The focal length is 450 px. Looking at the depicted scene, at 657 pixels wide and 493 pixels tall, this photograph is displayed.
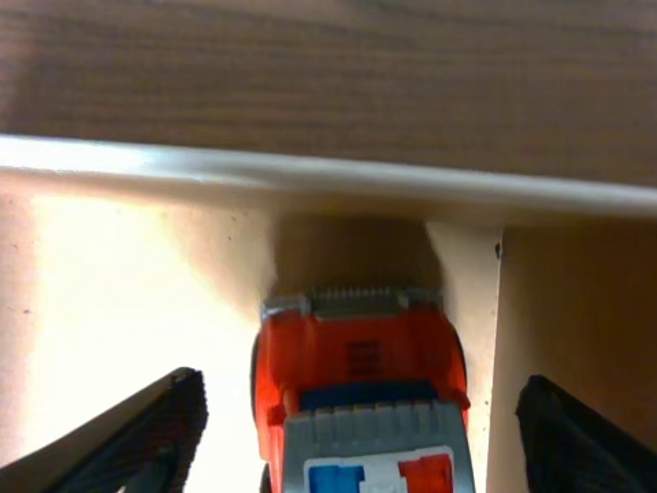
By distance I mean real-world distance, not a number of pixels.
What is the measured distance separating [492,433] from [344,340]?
8.5 cm

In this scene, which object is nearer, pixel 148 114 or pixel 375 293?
pixel 375 293

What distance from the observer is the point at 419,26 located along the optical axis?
0.158m

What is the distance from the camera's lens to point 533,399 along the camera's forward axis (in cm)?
8.6

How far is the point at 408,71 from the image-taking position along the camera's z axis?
158mm

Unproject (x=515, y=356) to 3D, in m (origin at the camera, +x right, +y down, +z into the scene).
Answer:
(0.063, 0.037, 0.144)

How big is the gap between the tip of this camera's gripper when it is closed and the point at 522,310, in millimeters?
74

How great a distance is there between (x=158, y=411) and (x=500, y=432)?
121mm

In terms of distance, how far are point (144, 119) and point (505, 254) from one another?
0.446 ft

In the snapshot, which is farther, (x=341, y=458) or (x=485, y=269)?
(x=485, y=269)

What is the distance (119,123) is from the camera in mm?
159

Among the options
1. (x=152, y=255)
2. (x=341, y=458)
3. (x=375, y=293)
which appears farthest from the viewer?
(x=152, y=255)

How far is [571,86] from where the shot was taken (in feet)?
0.521

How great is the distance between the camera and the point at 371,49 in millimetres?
158

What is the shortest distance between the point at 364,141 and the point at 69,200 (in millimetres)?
103

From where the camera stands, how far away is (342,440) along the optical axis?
0.090 meters

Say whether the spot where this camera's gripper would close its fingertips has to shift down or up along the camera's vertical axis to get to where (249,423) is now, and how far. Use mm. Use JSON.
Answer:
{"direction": "down", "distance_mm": 28}

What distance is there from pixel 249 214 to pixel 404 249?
0.056 m

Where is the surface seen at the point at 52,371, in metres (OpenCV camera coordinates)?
(-0.093, 0.043, 0.157)

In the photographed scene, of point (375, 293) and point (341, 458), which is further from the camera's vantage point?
point (375, 293)

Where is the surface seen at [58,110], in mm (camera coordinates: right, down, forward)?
(-93, -47, 159)

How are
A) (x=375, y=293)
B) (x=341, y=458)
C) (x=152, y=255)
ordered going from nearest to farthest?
(x=341, y=458), (x=375, y=293), (x=152, y=255)

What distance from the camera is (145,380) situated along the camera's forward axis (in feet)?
0.516

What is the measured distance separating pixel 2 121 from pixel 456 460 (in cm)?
17.7

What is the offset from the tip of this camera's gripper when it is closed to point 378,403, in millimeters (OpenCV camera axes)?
(5, 0, 3)

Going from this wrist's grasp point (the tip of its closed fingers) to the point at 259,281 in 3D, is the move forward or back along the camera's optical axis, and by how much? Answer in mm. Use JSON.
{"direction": "forward", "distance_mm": 62}

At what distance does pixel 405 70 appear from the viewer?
158 millimetres
